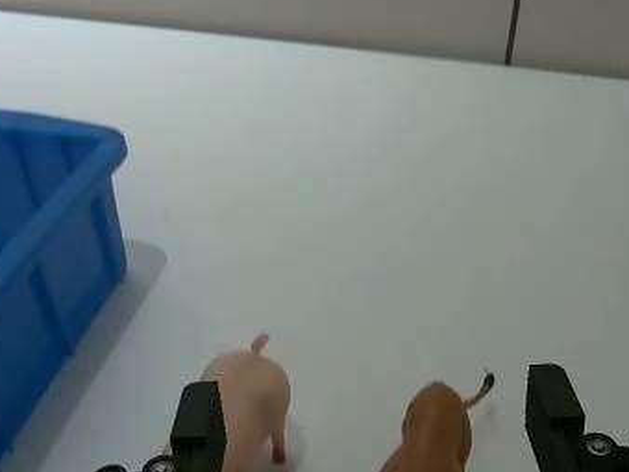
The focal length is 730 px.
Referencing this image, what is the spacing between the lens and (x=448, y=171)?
0.42 meters

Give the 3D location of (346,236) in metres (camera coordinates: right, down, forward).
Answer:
(0.017, 0.000, 0.378)

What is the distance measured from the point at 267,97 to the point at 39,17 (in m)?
0.22

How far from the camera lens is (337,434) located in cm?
28.5

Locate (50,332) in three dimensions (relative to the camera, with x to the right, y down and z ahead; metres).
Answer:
(-0.104, 0.038, 0.296)

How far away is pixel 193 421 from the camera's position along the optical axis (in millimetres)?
166

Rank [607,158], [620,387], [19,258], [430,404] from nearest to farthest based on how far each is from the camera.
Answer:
[430,404]
[19,258]
[620,387]
[607,158]

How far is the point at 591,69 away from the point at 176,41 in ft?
1.01

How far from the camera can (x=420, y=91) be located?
1.596 feet

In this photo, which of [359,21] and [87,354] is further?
[359,21]

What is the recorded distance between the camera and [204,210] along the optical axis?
1.294 feet

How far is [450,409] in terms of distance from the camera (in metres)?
0.23

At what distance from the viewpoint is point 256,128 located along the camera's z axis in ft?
1.50

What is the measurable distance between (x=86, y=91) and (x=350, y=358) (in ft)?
0.94

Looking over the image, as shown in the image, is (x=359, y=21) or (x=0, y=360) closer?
(x=0, y=360)

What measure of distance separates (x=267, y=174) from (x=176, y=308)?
111mm

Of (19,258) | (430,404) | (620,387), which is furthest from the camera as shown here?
(620,387)

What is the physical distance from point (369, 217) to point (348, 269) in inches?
1.65

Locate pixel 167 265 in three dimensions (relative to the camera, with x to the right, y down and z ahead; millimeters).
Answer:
(-71, 14, 360)

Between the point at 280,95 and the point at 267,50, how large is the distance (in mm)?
64

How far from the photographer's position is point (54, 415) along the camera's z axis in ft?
0.96

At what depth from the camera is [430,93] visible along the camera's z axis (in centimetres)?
48.4

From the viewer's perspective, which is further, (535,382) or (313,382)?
(313,382)
